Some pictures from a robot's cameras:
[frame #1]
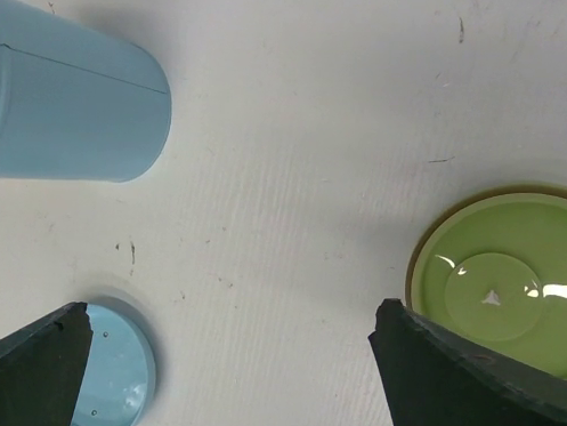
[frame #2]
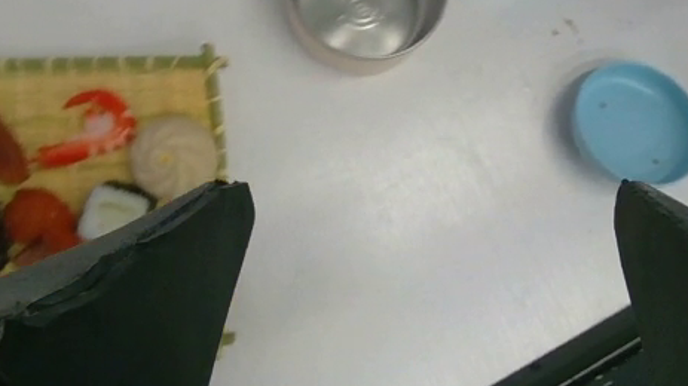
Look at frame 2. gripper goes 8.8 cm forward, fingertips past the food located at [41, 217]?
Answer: No
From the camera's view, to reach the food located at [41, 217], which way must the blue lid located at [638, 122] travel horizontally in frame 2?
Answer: Left
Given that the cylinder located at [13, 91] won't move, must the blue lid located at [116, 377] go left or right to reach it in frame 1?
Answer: Left
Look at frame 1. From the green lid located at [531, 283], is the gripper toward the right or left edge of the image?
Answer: Left
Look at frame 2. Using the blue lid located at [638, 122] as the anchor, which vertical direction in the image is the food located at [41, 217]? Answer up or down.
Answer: Down
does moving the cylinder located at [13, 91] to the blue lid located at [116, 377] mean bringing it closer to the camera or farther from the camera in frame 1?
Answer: Farther
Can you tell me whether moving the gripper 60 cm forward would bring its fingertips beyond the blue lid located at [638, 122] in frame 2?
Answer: Yes
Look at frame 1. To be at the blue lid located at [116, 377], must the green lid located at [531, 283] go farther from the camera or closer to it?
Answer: Farther
